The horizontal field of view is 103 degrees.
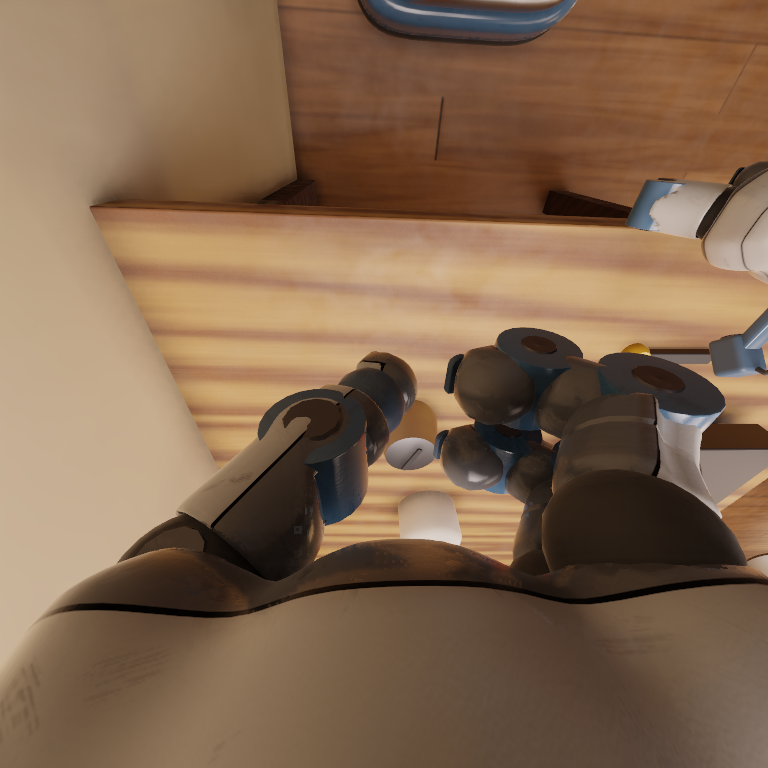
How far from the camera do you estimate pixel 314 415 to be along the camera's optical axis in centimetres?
7.5

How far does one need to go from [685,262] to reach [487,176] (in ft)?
2.636

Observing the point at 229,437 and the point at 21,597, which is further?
the point at 229,437

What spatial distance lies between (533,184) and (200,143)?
0.912 m

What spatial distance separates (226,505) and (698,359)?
0.445 meters

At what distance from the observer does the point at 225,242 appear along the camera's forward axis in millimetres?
238

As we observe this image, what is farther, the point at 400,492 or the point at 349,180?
the point at 349,180

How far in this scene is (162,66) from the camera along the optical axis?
29.7cm

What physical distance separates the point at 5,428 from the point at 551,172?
1195mm

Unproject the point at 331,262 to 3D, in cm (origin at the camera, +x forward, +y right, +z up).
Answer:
(25.0, -4.3, 10.0)

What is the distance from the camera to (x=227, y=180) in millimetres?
436

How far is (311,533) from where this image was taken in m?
0.061

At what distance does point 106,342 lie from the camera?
0.770ft

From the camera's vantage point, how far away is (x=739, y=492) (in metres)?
0.514

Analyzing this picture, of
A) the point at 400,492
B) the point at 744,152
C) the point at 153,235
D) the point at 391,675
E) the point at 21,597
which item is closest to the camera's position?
the point at 391,675

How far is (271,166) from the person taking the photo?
636 millimetres

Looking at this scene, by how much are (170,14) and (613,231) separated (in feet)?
1.575

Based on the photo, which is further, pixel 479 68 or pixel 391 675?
pixel 479 68

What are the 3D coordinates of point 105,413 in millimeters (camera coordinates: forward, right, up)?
(234, -215, -23)

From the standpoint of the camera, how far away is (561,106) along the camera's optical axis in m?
0.799

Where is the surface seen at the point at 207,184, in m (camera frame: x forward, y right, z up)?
(0.382, -0.222, 0.251)

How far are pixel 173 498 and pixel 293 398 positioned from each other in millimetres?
328

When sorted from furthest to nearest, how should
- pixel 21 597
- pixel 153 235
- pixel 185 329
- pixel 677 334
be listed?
1. pixel 677 334
2. pixel 185 329
3. pixel 153 235
4. pixel 21 597
